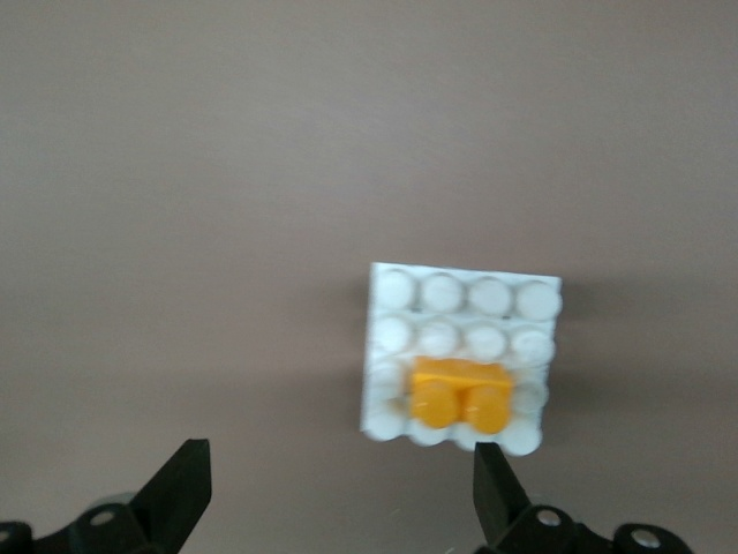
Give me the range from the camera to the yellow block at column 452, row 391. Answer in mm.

It's about 279 millimeters away.

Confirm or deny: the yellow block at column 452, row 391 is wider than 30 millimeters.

yes

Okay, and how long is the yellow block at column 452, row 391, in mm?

I'd say 61 millimeters.

